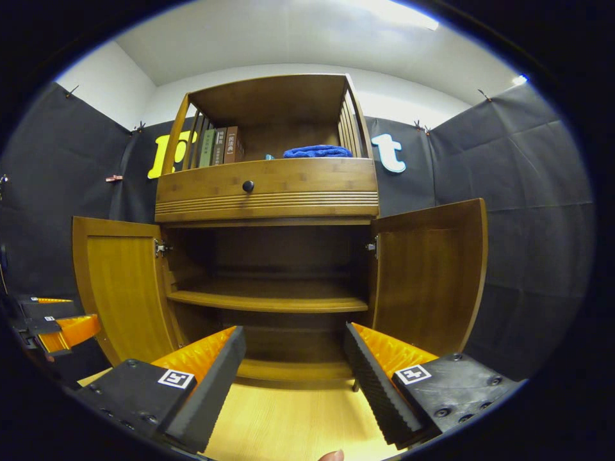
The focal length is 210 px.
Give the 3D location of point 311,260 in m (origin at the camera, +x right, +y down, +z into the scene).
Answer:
(0.018, 0.137, 0.807)

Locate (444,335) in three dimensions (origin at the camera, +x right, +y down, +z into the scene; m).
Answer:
(0.182, 0.151, 0.189)

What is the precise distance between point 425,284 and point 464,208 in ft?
0.445

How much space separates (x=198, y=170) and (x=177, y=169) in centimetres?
52.7

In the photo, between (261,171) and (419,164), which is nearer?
(261,171)

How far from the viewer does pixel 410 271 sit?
296 mm

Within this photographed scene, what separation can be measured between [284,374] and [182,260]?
1.647 ft

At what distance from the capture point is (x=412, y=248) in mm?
294

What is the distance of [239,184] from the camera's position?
16.52 inches

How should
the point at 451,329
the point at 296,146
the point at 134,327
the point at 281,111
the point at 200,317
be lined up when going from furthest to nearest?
the point at 296,146 → the point at 281,111 → the point at 200,317 → the point at 134,327 → the point at 451,329

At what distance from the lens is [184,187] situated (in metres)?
0.410

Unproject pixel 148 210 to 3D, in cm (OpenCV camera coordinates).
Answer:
(-74.5, -11.2, 75.5)

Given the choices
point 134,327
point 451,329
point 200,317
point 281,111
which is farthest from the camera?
point 281,111

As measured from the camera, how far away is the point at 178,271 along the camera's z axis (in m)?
0.489

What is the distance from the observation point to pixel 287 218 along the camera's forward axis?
1.408 ft

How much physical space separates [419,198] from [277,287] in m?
0.934

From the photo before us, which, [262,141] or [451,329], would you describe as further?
[262,141]

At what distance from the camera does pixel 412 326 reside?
265 millimetres

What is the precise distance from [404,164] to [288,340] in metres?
1.172

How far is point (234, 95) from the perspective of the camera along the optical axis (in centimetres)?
54.3

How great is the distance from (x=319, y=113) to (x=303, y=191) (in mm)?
572

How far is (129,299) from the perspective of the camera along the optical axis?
0.926 feet

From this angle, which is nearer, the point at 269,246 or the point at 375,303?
the point at 375,303
